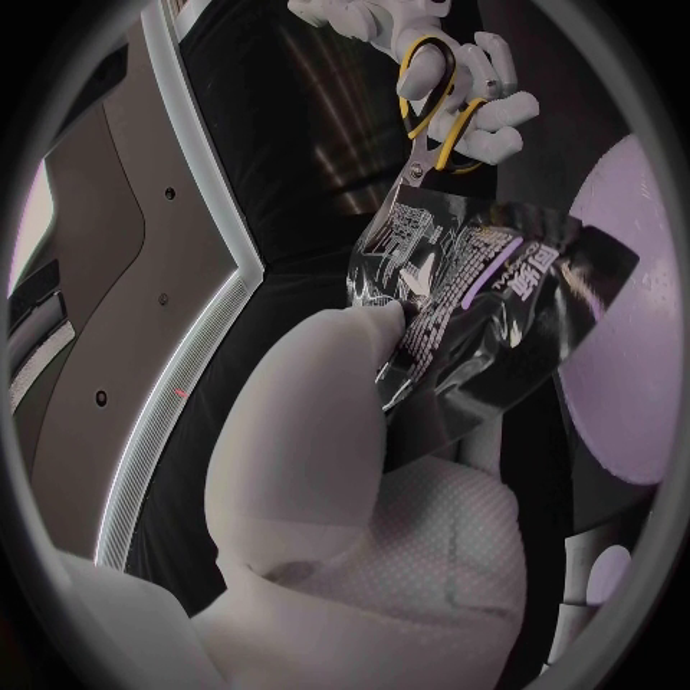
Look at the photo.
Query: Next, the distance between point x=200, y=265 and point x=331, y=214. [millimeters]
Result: Around 975 mm.
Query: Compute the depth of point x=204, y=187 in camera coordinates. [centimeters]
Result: Around 99.0 cm.
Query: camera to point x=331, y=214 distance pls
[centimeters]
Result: Around 122.3 cm.
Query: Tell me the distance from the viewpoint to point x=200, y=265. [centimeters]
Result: Around 110.9 cm.
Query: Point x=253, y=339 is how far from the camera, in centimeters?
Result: Around 117.6 cm.
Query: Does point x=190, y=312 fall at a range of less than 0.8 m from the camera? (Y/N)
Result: N.
